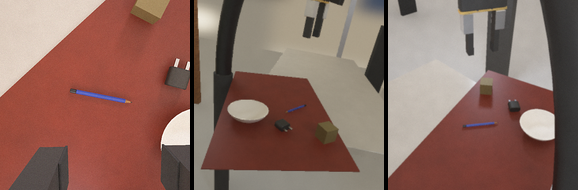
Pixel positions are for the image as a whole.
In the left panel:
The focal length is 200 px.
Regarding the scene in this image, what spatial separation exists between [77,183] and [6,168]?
0.481 ft

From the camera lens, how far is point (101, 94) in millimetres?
388

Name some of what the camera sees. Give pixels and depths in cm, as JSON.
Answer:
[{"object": "block", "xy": [149, 9], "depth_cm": 32.2}, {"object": "pencil", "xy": [99, 95], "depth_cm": 38.1}, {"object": "plug", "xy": [178, 75], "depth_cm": 35.8}]

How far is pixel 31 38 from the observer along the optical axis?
0.38 meters

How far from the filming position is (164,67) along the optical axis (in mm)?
381

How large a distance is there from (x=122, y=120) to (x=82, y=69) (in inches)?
5.00

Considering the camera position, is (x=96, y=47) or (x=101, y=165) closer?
(x=96, y=47)

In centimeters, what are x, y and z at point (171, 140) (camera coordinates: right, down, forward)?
(15.2, 9.0, 39.7)

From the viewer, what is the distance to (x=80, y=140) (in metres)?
0.40

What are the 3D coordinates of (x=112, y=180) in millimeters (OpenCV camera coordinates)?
(36, 175, 413)

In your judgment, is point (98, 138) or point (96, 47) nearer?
point (96, 47)

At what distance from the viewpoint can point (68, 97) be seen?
389 mm

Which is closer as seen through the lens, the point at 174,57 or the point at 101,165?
the point at 174,57

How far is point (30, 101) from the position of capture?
0.39 m

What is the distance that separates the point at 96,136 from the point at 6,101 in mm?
187

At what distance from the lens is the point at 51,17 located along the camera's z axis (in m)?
0.37

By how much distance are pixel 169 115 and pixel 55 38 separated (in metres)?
0.26

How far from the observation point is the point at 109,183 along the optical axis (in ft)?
1.36
